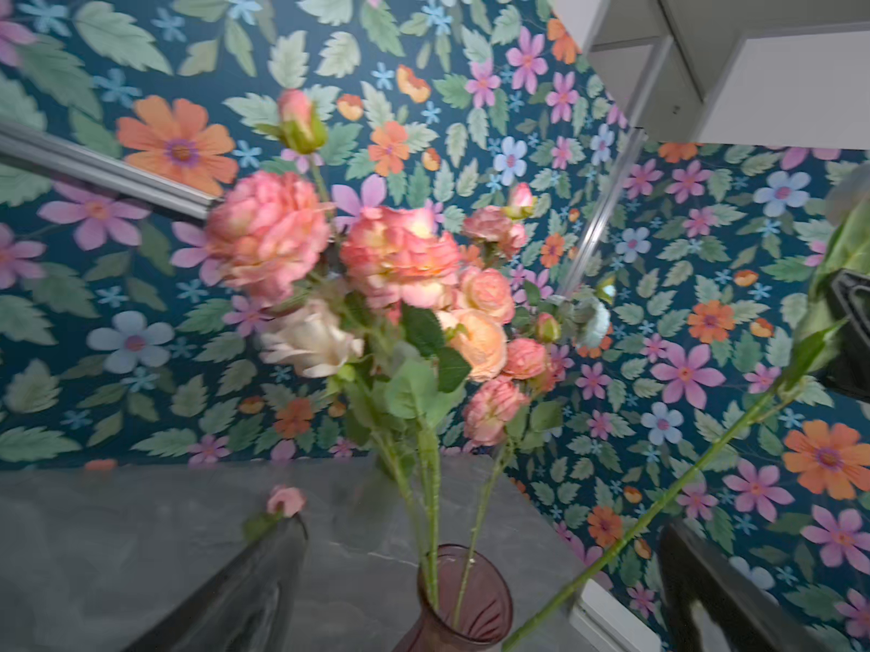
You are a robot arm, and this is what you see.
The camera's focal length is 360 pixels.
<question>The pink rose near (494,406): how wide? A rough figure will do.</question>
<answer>0.04m.</answer>
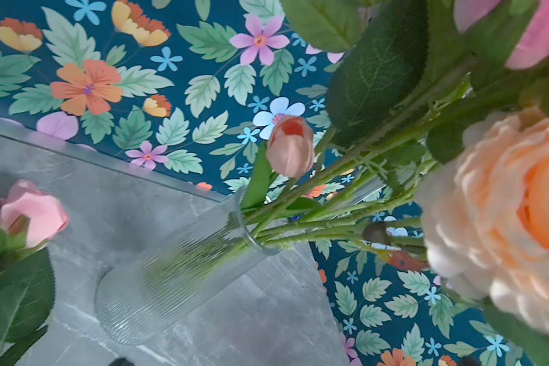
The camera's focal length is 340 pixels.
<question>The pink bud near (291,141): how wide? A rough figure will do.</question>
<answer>0.03m.</answer>
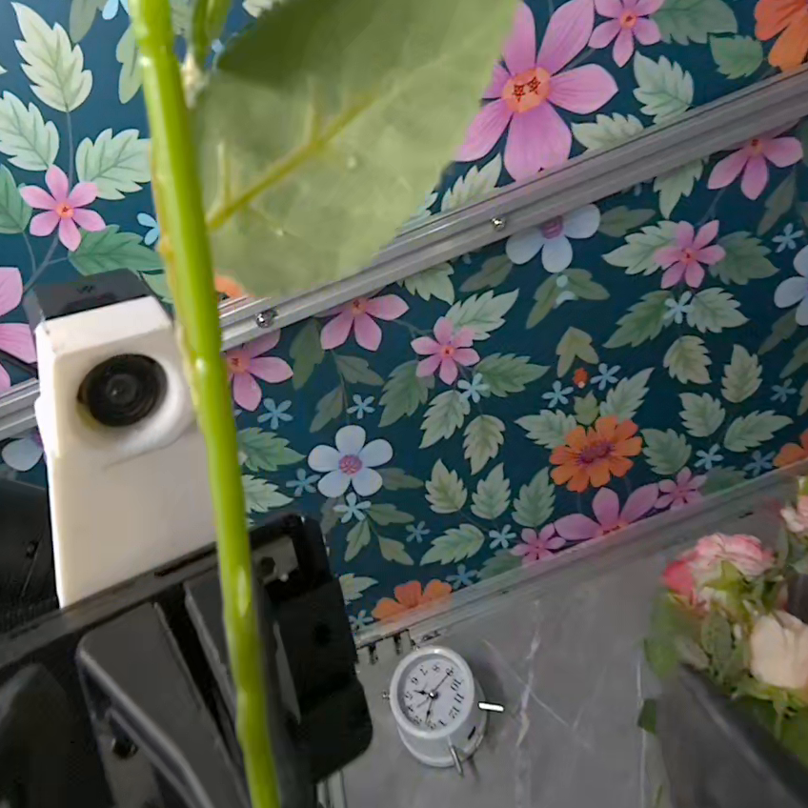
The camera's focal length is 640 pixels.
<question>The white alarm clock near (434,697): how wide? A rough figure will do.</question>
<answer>0.08m.</answer>
